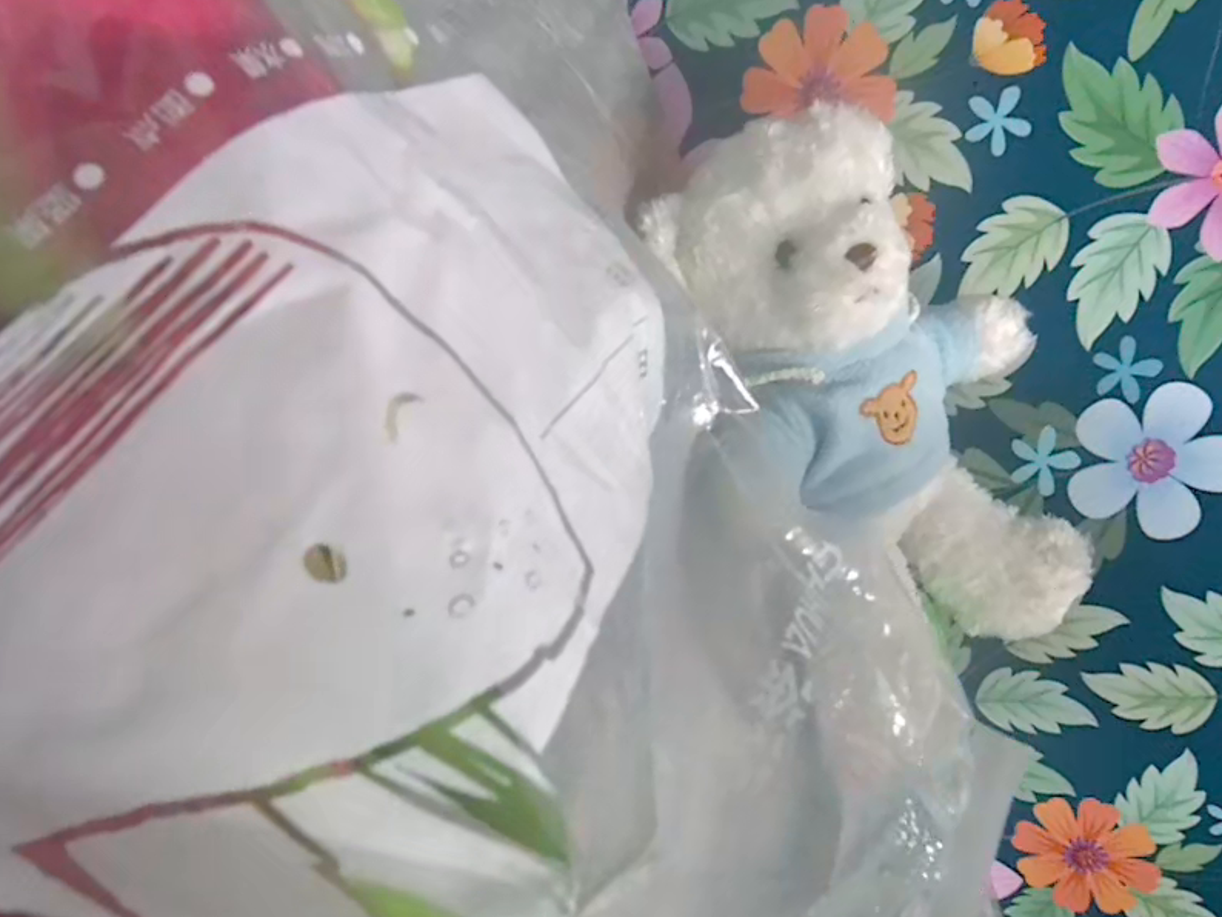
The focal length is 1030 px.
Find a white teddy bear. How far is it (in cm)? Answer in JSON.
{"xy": [785, 245], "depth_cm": 49.4}
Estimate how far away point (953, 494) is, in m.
0.587
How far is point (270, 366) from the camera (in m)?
0.116
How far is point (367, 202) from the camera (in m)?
0.132
